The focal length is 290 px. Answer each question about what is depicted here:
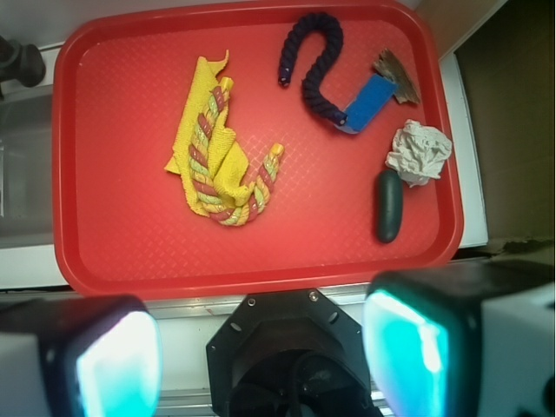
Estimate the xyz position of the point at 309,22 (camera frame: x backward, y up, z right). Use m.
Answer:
(-0.300, 0.207, 0.049)

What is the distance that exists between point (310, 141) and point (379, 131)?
0.250 feet

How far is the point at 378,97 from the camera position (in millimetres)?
301

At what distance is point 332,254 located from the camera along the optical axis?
0.296 meters

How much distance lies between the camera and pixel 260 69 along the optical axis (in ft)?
1.023

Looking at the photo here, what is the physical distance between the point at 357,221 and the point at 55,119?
34.1cm

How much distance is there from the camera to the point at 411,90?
309 mm

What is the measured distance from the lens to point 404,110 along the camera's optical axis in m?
0.311

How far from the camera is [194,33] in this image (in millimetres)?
314

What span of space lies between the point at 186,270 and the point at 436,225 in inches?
10.58

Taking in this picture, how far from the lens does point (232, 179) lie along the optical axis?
0.289 m

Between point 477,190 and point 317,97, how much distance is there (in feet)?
0.690

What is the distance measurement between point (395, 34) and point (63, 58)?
0.378 meters

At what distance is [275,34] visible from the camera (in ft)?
1.034

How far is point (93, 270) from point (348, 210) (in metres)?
0.275

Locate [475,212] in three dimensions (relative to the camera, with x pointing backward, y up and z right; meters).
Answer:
(-0.309, 0.000, 0.238)

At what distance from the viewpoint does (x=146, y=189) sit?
0.986ft

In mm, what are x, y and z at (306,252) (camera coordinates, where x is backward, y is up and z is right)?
(-297, -41, 44)
